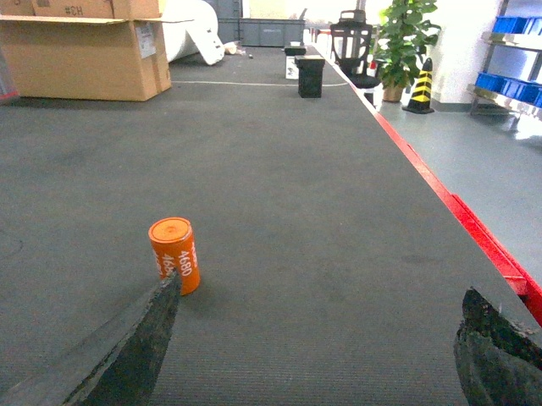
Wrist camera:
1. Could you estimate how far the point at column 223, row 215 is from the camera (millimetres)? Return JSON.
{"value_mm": 546}
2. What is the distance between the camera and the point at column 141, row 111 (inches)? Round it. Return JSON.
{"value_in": 42}
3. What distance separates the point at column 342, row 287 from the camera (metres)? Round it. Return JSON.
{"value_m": 0.41}
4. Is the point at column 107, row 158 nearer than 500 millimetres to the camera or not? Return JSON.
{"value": false}
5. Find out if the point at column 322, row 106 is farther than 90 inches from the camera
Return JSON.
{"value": false}
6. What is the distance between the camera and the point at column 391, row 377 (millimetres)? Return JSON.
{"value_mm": 318}
